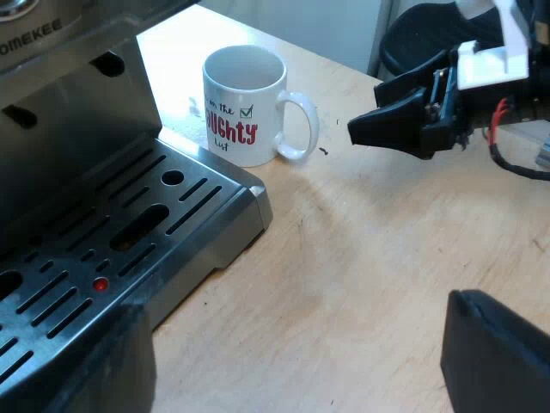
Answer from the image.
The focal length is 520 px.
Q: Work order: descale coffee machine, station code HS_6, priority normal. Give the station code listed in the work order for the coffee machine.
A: HS_6
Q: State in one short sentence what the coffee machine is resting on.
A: The coffee machine is resting on a wooden table.
Q: how far away is the wooden table at (361, 258) from the camera in this shot
A: 469 millimeters
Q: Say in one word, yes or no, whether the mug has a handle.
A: Yes
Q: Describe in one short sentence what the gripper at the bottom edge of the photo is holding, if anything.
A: The gripper is not holding anything.
Q: What distance separates the espresso machine at (69, 95) from the wooden table at (361, 258)?
A: 272 millimeters
